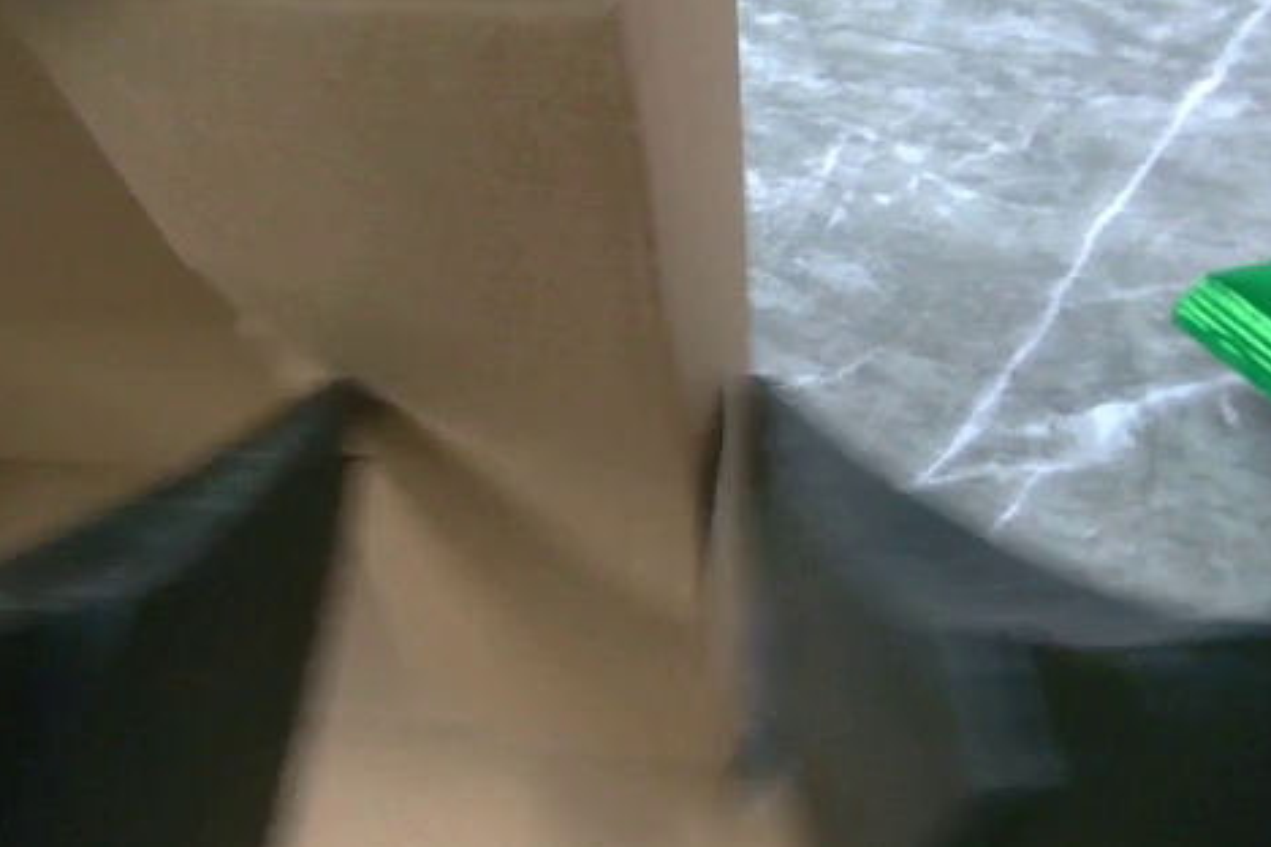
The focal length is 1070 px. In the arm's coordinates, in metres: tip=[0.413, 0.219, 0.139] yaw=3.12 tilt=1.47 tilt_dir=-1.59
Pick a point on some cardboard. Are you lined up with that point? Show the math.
Cardboard: pixel (183, 71)
Spot straight below the gripper: (541, 403)
Offset right in the picture ≈ -0.027 m
Offset up in the picture ≈ 0.007 m
Picture right, in the arm's axes = (cos(yaw), sin(yaw)) = (cos(3.12), sin(3.12)) = (-1.000, 0.022)
Picture up, in the arm's axes = (-sin(yaw), cos(yaw)) = (-0.022, -1.000)
Move = offset right × picture right + offset up × picture up = -0.027 × (-1.000, 0.022) + 0.007 × (-0.022, -1.000) = (0.027, -0.008) m
Target = tip + move = (0.413, 0.219) + (0.027, -0.008) = (0.440, 0.211) m
Length of the move = √(0.027² + (-0.008)²) = 0.028 m
Lined up (within 0.02 m)? 0.028 ≥ 0.02, so no
